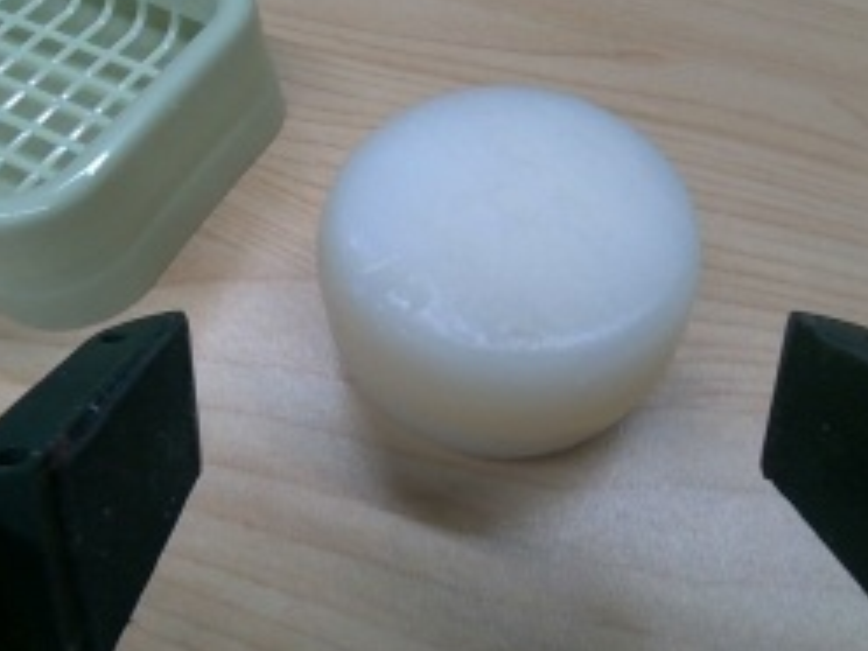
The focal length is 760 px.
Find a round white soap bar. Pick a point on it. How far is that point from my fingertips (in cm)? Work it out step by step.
Where the fingertips would meet: pixel (478, 387), depth ≈ 11.2 cm
Round white soap bar: pixel (509, 260), depth ≈ 11.9 cm
Ahead = object depth − fingertip depth = 11.9 − 11.2 = 0.7 cm
Right of the fingertips ≈ 0.5 cm
Down from the fingertips ≈ -1.9 cm
Straight-line distance = √(ahead² + right² + down²) = √(0.7² + 0.5² + (-1.9)²) = 2.1 cm
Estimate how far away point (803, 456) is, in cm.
8.9
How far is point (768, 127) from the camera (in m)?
0.186
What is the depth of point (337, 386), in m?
0.150
